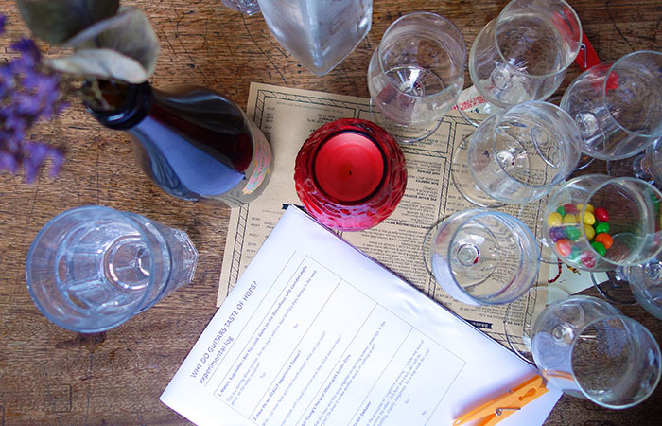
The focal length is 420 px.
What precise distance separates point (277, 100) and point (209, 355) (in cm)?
33

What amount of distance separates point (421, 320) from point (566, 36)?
38 centimetres

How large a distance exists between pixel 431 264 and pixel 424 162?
0.13 m

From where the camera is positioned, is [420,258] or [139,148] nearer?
[139,148]

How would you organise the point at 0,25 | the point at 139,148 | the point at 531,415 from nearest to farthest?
the point at 0,25
the point at 139,148
the point at 531,415

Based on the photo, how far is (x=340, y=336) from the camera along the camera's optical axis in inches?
20.9

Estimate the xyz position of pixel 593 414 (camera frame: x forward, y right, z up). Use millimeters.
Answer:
(533, 332, -254)

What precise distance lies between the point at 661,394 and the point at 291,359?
0.47 meters

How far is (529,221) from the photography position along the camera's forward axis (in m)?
0.54

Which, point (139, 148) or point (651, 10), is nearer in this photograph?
point (139, 148)

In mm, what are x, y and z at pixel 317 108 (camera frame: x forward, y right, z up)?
(540, -18, 134)

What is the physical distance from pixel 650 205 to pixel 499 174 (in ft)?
0.61

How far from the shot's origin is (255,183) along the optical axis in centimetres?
49

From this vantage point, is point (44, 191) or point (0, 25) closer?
point (0, 25)

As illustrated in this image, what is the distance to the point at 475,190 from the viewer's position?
0.54m

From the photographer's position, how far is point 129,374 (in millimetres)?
536

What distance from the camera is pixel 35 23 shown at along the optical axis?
293mm

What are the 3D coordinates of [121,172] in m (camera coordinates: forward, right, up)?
(0.54, -0.27, 0.05)

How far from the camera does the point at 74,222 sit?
1.44ft

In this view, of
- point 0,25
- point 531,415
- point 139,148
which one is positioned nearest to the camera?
point 0,25

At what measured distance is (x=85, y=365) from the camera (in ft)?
1.76

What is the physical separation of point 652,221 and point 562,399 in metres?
0.24

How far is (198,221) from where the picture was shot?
54 centimetres
